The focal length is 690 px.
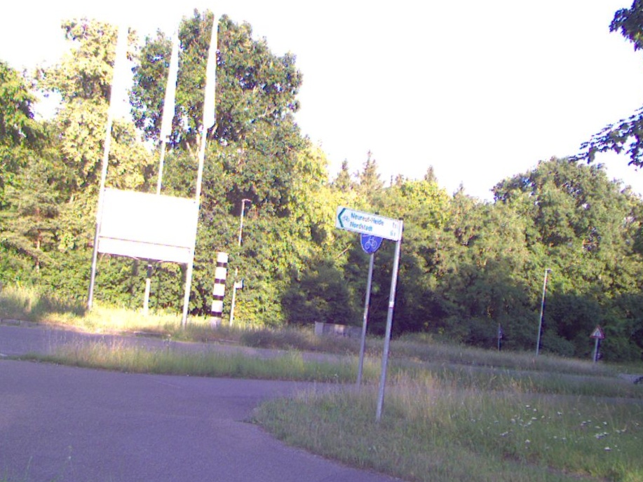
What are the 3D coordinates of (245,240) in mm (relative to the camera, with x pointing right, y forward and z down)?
(-5483, 49051, 27)

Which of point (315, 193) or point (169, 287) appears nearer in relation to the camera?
point (169, 287)

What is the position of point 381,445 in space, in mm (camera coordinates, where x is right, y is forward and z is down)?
(655, 7412, 2147)

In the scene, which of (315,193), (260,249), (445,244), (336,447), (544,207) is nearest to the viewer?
(336,447)

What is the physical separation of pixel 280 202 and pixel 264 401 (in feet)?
162

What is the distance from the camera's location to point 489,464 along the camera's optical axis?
7.01 meters

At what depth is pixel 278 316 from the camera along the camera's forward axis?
166 ft

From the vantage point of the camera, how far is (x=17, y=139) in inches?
2001

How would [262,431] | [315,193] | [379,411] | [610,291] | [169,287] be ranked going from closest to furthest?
[262,431] → [379,411] → [169,287] → [315,193] → [610,291]

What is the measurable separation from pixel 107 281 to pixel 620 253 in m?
61.5

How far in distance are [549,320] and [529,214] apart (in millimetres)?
10930

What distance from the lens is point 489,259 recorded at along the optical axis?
63611mm

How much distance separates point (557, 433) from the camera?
30.2 ft

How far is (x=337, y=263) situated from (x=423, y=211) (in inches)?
663

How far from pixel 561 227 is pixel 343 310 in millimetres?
31129

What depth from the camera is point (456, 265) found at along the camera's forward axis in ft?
213

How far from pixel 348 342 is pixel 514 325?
4388 cm

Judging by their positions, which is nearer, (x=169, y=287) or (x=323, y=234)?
(x=169, y=287)

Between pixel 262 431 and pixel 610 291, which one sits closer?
pixel 262 431

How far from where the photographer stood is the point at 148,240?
23.4 m

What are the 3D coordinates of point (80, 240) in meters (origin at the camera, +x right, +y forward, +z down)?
(-15.59, 44.06, -0.01)

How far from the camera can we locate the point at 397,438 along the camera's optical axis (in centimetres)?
787

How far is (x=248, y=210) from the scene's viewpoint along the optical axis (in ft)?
179
